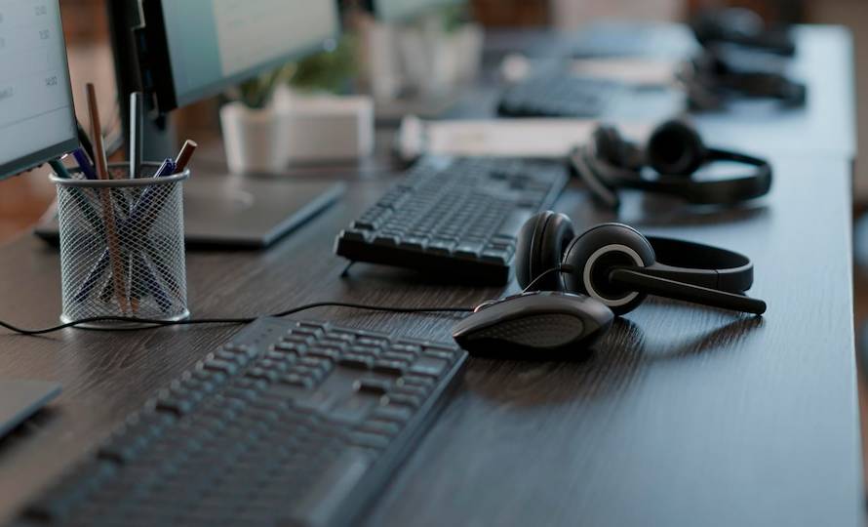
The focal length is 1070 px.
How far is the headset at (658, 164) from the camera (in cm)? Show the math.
Endpoints: (571, 168), (768, 162)
Actual size ≈ 23.6 cm
Size in pixels = sqrt((768 - 571)^2 + (168 - 162)^2) = 197 px
Depth = focal length * actual size / size in pixels = 1070 * 23.6 / 197 = 128.2 cm
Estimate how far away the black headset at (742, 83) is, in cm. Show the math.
Endpoints: (685, 89), (805, 85)
Actual size ≈ 21.7 cm
Size in pixels = sqrt((805 - 685)^2 + (89 - 85)^2) = 120 px
Depth = focal length * actual size / size in pixels = 1070 * 21.7 / 120 = 193.5 cm
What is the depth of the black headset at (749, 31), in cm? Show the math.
Endpoints: (690, 23), (792, 37)
Actual size ≈ 22.8 cm
Size in pixels = sqrt((792 - 690)^2 + (37 - 23)^2) = 103 px
Depth = focal length * actual size / size in pixels = 1070 * 22.8 / 103 = 236.9 cm
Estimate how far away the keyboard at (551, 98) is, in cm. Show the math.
Endpoints: (502, 91), (621, 93)
Actual size ≈ 20.3 cm
Size in pixels = sqrt((621 - 502)^2 + (93 - 91)^2) = 119 px
Depth = focal length * actual size / size in pixels = 1070 * 20.3 / 119 = 182.5 cm
